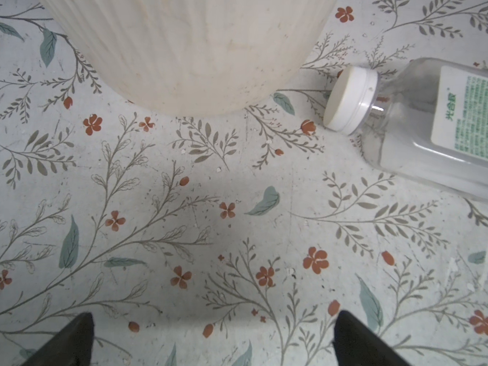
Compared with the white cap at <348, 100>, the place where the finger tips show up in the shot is lower.
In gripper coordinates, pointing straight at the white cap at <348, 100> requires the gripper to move up.
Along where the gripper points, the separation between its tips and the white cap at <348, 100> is 9.6cm.
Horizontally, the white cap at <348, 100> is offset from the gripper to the right.
